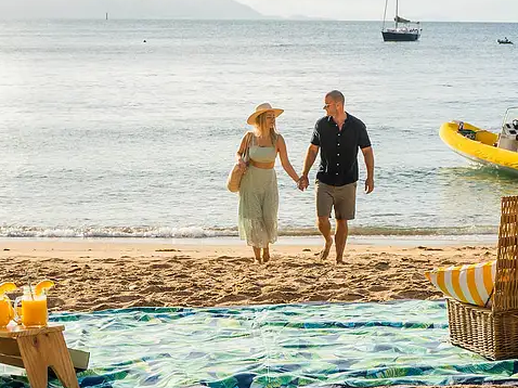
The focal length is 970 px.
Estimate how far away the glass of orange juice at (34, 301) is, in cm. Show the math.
Edge pixels: (41, 280), (32, 327)
Actual span ≈ 24.0 cm
Apparent span = √((41 - 32)² + (327 - 280)²) = 48 px
Distance from the camera = focal length · actual span / apparent span = 970 · 24.0 / 48 = 485.0 cm
